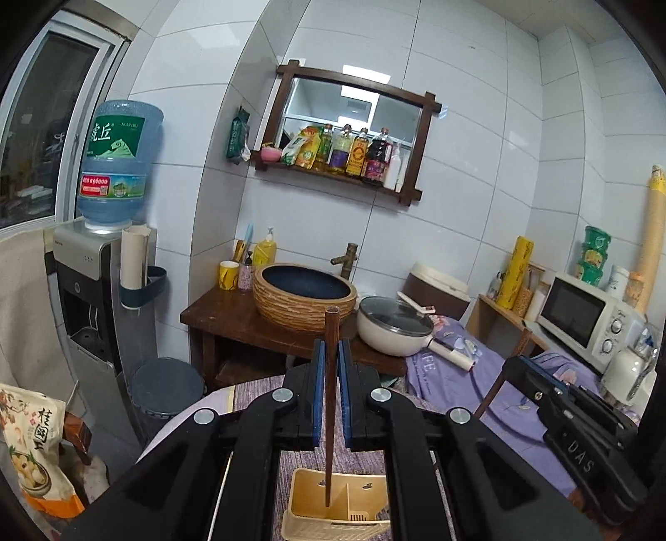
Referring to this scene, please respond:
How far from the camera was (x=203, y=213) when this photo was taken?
30.59 inches

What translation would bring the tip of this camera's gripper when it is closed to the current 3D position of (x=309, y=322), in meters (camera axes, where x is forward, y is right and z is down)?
(0.671, -0.072, 0.101)

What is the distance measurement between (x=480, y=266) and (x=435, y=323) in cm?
51.8

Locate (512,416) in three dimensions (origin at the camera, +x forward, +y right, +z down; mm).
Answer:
(587, 584, 444)

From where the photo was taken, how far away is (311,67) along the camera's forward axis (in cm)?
90.1

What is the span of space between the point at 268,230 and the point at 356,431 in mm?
1153

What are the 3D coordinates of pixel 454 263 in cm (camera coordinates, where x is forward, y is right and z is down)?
(118.3, 61.4, -8.5)

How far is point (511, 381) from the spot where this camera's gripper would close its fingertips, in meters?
0.125

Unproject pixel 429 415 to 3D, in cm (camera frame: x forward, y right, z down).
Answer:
(7.1, 3.2, 4.5)

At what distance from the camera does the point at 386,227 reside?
113.8 cm

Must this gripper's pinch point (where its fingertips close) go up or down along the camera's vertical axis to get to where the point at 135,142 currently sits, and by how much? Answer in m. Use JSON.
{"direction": "up", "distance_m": 0.434}

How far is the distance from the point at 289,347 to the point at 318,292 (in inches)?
13.16

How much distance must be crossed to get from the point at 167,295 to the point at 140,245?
313 millimetres

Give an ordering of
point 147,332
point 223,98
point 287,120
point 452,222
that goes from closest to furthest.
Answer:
point 223,98 < point 147,332 < point 287,120 < point 452,222

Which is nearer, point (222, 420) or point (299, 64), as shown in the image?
point (222, 420)

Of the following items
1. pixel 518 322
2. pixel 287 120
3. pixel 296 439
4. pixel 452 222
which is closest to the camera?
pixel 296 439

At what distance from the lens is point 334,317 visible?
0.107m

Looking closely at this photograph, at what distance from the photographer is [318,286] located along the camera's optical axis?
41.91 inches

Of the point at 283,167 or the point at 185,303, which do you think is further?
the point at 283,167

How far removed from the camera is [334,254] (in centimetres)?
117.4

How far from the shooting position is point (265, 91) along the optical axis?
2.880ft

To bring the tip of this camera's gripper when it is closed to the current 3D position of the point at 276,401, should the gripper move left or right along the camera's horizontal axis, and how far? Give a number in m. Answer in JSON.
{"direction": "left", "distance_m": 0.018}

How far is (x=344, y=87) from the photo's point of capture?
943 mm

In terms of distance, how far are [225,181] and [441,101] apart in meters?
1.066

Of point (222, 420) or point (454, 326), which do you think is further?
point (454, 326)

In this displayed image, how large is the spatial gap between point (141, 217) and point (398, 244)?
1.073m

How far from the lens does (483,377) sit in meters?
0.723
